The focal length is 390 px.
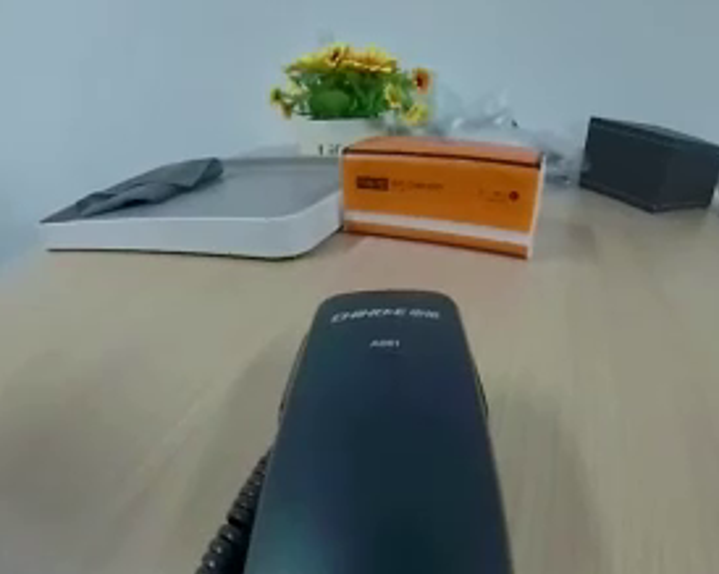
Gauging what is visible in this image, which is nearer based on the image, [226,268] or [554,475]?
[554,475]

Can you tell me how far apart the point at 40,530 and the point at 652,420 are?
279 mm

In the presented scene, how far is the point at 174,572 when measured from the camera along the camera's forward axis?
0.106 m

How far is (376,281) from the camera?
0.280m

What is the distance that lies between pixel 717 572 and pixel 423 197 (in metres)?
0.297

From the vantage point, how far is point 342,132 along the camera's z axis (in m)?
0.540

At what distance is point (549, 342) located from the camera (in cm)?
20.9

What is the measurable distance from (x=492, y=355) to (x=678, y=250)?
0.972ft

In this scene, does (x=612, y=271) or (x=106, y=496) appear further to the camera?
(x=612, y=271)

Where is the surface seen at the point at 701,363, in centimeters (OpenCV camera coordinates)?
(20.2, 3.2, 18.5)

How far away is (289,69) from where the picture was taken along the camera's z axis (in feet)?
1.782

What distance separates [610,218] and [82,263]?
569mm

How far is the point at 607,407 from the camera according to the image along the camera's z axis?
16.0cm

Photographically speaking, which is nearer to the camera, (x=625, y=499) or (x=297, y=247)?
(x=625, y=499)

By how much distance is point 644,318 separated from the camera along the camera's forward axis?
0.751ft

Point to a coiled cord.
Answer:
(232,522)

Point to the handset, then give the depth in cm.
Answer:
(387, 478), 9.2 cm

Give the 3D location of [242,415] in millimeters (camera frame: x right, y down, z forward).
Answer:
(-55, 57, 173)

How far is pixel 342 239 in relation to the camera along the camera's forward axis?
1.156 feet
